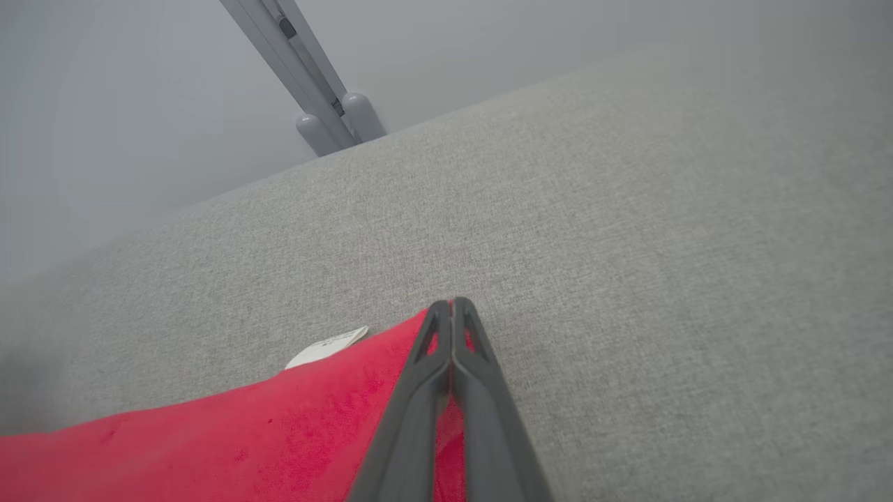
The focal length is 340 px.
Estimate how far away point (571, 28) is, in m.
0.438
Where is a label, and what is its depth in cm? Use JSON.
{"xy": [326, 346], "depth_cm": 16.3}
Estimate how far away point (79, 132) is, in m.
0.476
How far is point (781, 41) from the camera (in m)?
0.187
